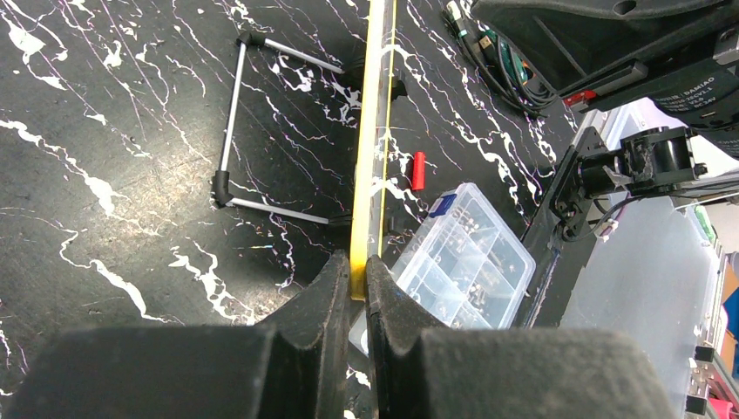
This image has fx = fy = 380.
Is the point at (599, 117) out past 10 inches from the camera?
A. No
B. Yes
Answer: B. Yes
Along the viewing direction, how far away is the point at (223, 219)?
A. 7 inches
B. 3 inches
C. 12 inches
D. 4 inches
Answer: C. 12 inches
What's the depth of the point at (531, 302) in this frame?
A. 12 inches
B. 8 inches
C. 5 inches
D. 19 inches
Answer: D. 19 inches
